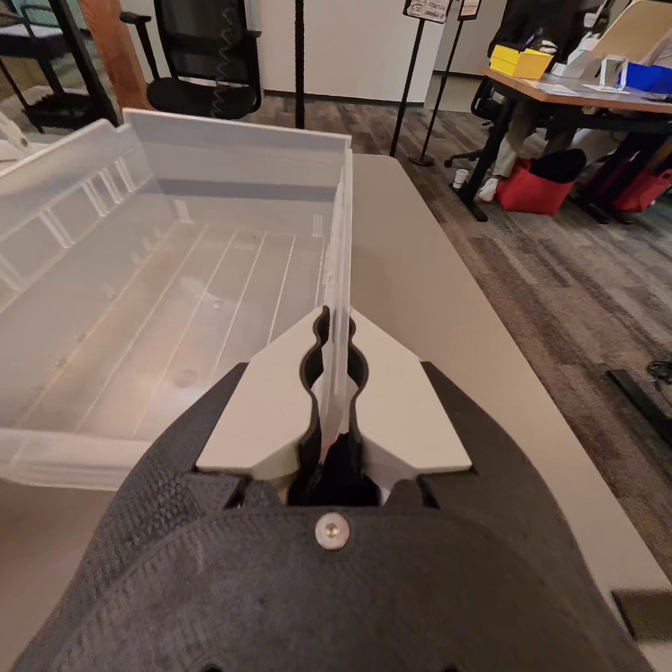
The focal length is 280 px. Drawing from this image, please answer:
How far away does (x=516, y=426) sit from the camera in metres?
0.205

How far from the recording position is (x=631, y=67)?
1662 mm

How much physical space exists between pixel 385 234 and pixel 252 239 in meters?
0.162

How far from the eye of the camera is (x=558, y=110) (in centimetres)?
155.0

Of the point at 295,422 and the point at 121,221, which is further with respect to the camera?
the point at 121,221

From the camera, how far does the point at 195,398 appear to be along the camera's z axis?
0.198m

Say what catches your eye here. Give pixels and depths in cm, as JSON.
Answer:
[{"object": "table", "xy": [400, 291], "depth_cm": 29.2}, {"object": "office chair", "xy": [207, 54], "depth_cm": 158.8}, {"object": "yellow box", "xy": [520, 60], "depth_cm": 157.3}, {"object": "bin", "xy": [163, 309], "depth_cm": 24.5}, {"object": "red bag", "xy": [531, 189], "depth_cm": 202.7}]

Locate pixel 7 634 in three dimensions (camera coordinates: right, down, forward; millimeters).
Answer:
(-143, 130, 123)

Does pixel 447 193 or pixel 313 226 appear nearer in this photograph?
pixel 313 226

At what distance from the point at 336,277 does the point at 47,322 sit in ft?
0.662

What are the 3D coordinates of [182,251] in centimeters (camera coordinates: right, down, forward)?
(-16.1, -8.9, 29.6)

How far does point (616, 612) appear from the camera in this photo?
145mm

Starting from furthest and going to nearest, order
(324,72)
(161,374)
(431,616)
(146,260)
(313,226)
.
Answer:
(324,72) > (313,226) > (146,260) > (161,374) > (431,616)

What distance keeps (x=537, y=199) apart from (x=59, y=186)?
2.678 m

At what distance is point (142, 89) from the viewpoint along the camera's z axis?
205.1cm

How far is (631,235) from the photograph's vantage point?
2.087 meters

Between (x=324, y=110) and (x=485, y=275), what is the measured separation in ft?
10.517

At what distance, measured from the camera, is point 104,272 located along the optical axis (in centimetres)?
23.7
